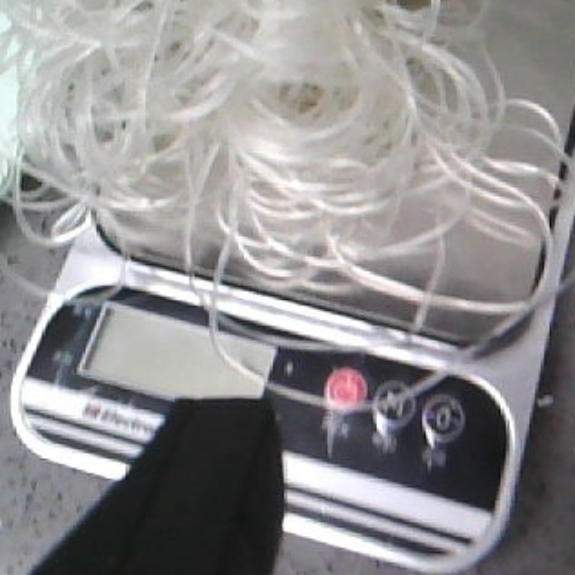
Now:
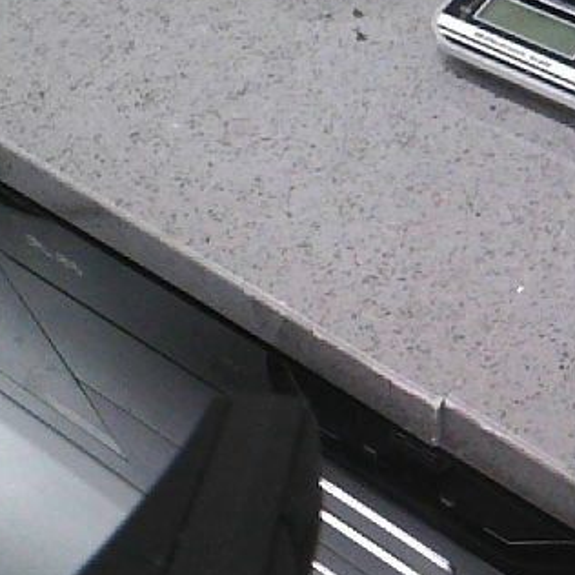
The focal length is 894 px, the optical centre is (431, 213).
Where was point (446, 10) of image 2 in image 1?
[32, 368]
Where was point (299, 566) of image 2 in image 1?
on the gripper
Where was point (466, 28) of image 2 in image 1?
[69, 401]
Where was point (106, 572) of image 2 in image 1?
on the gripper
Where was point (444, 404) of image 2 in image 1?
out of view
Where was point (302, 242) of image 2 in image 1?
out of view
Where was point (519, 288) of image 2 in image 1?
out of view
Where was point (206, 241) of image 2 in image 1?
out of view
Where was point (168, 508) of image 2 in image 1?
on the gripper
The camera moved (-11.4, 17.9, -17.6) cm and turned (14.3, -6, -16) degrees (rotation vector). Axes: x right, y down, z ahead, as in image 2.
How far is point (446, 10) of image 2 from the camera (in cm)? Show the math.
Match in image 1: (32, 368)
Lens distortion: small
With the camera's turn undone = (32, 368) rotated by (-14.3, 6, 16) degrees = (60, 488)
Disparity in y = 488 - 10 = 478 px
Pixels from centre = 488 - 213 = 275 px
Depth = (focal length · move down - pixels from centre · move ahead) / disparity = (894 · 17.9 - 275 · (-17.6)) / 478 = (16002.6 - (-4840)) / 478 = 20842.6 / 478 = 43.6 cm
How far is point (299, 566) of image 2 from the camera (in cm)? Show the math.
Match in image 1: it moves with the camera, so can't triangulate
Depth ≈ 9.8 cm
